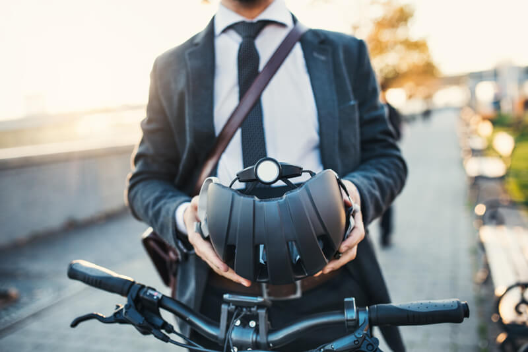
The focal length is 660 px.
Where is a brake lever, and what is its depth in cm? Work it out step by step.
Position in the image: (133, 317)
Edges: (75, 318), (173, 327)
Size in the image = √((173 − 75)² + (327 − 318)²) = 98 px
Physical size ≈ 16.2 cm
Distance = focal length × physical size / size in the image = 660 × 16.2 / 98 = 109.1 cm
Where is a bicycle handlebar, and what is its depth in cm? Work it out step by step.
Position in the image: (292, 329)
Edges: (68, 277), (467, 316)
Size in the image = √((467 − 68)² + (316 − 277)²) = 401 px
Physical size ≈ 62.3 cm
Distance = focal length × physical size / size in the image = 660 × 62.3 / 401 = 102.5 cm
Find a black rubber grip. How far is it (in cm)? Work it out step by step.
Position in the image: (418, 312)
Edges: (368, 315), (468, 310)
Size in the image = √((468 − 368)² + (315 − 310)²) = 100 px
Physical size ≈ 14.8 cm
Distance = focal length × physical size / size in the image = 660 × 14.8 / 100 = 97.7 cm
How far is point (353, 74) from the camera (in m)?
1.28
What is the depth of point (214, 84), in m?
1.25
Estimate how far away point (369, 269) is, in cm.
125.8
